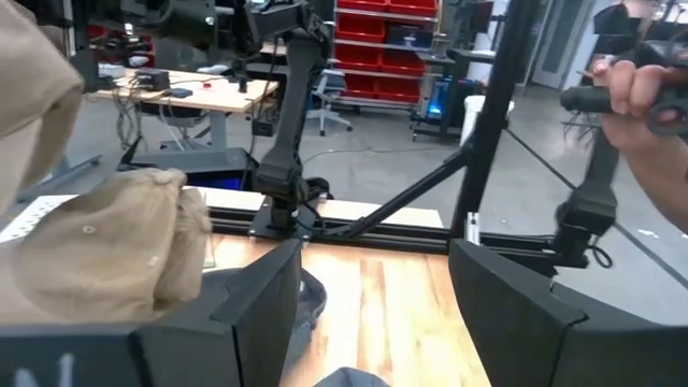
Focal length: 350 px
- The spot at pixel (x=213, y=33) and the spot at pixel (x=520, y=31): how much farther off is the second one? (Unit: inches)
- 5.7 inches
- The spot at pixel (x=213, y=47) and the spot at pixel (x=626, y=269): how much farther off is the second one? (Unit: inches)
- 75.6 inches
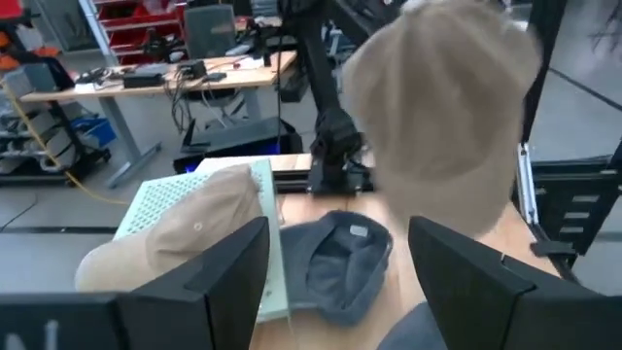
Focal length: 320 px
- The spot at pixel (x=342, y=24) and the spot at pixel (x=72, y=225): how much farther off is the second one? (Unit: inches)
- 65.7 inches
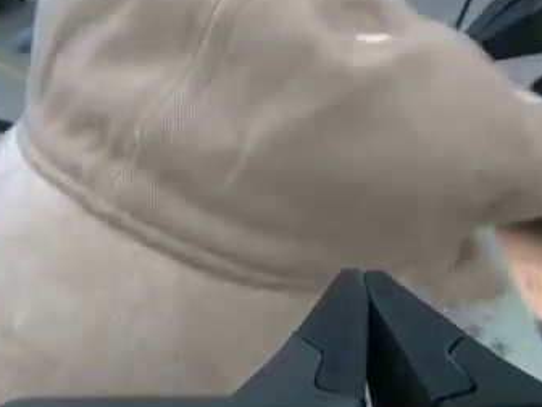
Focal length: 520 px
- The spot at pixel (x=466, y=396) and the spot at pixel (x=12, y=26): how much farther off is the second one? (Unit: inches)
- 96.3 inches
